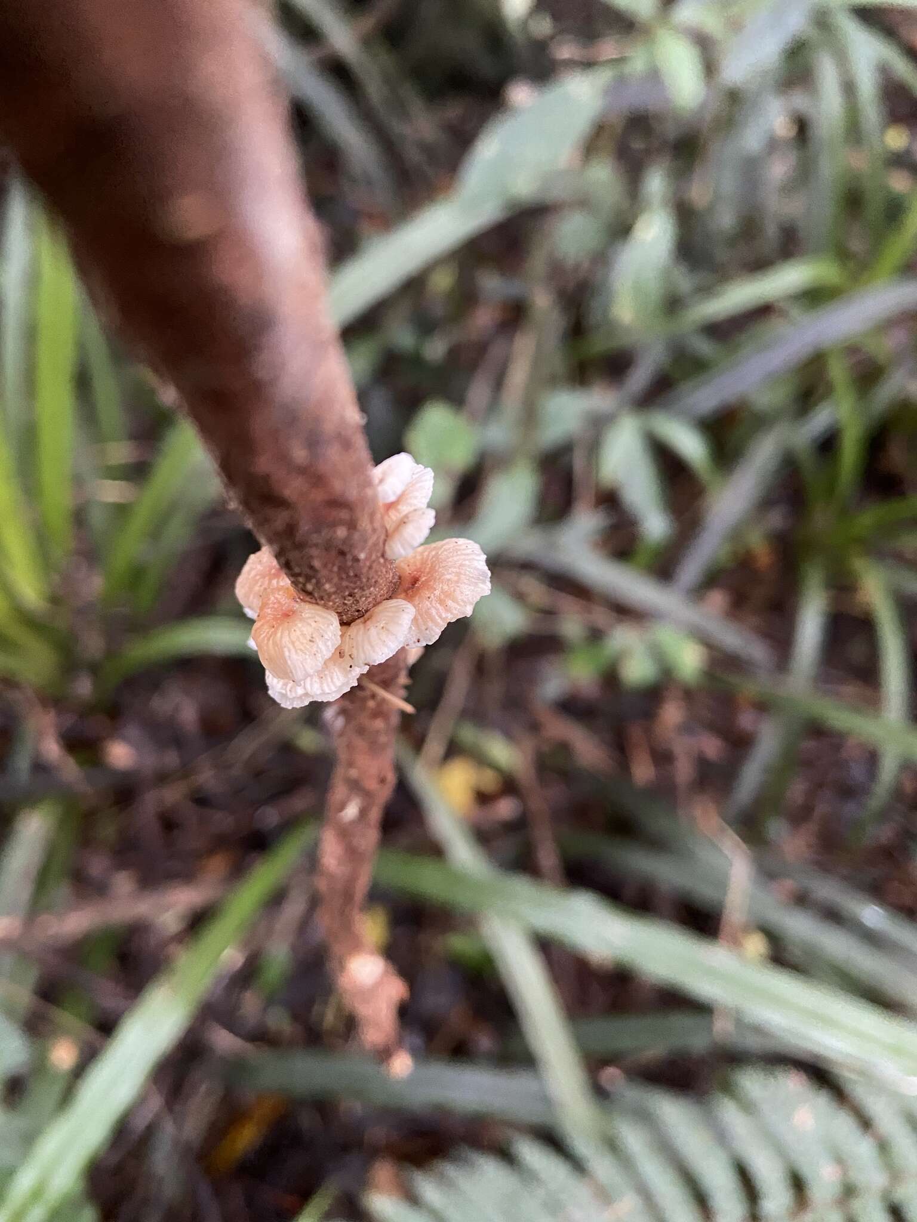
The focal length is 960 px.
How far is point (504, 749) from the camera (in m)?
0.51
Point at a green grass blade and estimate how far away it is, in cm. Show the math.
Location: (517, 971)
Edge pixels: (408, 750), (594, 1135)
Apparent span = sqrt((594 - 408)^2 + (1135 - 750)^2) = 428 px
Real span: about 17.0 cm
Distance = focal length * real span / apparent span = 960 * 17.0 / 428 = 38.1 cm
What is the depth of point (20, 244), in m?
0.44
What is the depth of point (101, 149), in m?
0.08
